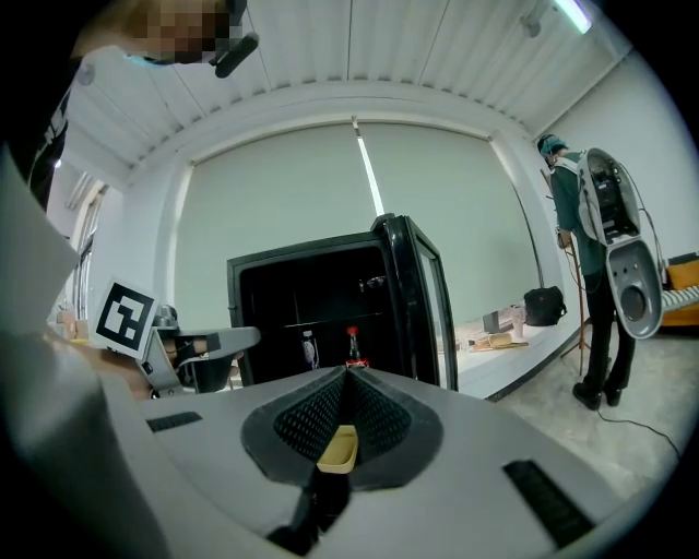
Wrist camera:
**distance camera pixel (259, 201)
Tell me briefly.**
About 1090 millimeters from the camera.

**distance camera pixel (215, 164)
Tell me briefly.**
About 1122 millimeters from the camera.

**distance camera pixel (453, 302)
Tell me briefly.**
About 1052 millimeters from the camera.

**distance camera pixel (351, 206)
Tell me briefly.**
About 1108 millimeters from the camera.

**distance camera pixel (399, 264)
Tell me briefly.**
About 278 millimeters from the camera.

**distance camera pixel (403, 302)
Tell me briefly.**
About 277 millimeters from the camera.

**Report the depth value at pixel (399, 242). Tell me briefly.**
278 millimeters.

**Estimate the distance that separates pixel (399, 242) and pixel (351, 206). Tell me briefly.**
953 millimeters

